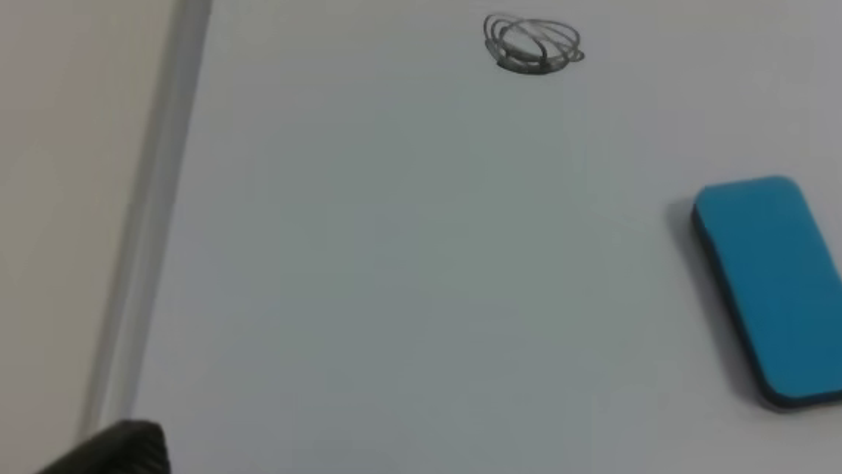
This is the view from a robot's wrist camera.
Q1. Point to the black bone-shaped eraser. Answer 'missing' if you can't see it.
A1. missing

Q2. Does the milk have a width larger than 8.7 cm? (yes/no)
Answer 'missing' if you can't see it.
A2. missing

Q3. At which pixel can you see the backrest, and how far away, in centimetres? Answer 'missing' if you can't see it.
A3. missing

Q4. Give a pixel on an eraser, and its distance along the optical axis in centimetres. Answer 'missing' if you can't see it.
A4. (788, 290), 45 cm

